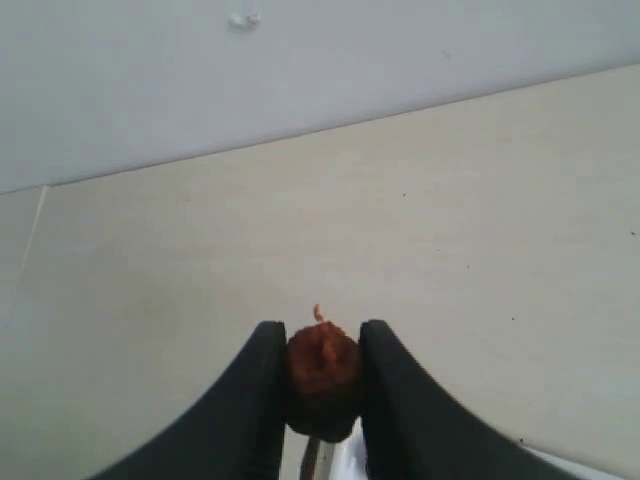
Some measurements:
Along the viewing direction, how far away is the surface at 370,434? (in cm) Just the number.

10.3

Is the surface at 592,139 out past 60 centimeters from the camera?

No

Now determine: the surface at 449,59 or the surface at 228,128, which is farther from the camera?

surface at 228,128

Quick one: depth of the surface at 193,45? (in cm) Just the number.

31.5

What distance is the surface at 533,226 from the camera at? (in cm) Just the number.

27.5

Would you say the surface at 347,54 lies more than 74 centimeters from where the camera is?

No

